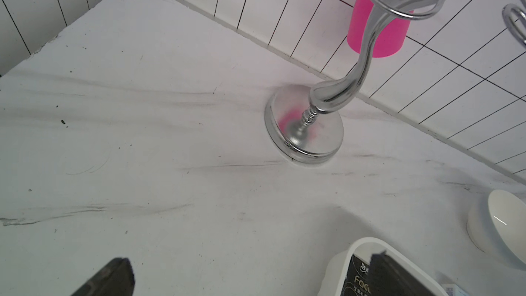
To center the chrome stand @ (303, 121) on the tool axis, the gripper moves 10.6 cm right and 9.9 cm down.
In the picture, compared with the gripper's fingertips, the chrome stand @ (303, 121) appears higher.
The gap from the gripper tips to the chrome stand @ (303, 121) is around 35.2 cm.
